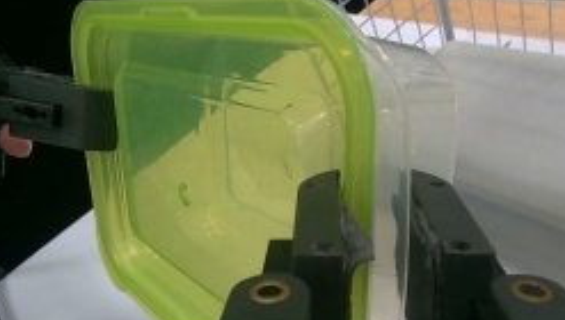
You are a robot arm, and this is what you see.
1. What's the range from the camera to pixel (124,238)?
about 252 mm
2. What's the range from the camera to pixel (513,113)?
about 365 mm
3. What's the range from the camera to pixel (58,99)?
about 188 mm
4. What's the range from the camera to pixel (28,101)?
about 188 mm
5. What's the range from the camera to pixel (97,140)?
about 191 mm
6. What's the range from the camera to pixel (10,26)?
about 985 mm
